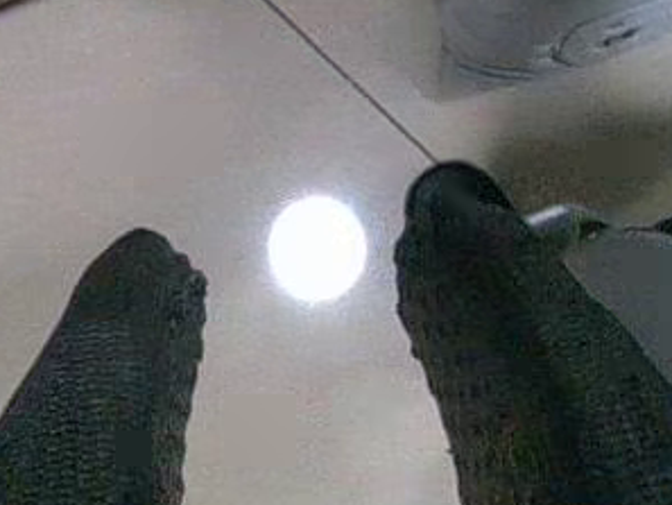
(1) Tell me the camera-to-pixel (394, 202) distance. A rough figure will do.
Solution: From where the picture was taken, pixel (394, 202) is about 25 inches away.
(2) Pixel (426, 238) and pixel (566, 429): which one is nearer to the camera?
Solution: In this photo, of pixel (426, 238) and pixel (566, 429), the one closer to the camera is pixel (566, 429).
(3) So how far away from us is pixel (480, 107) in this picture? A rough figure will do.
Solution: From the lens, pixel (480, 107) is about 24 inches away.
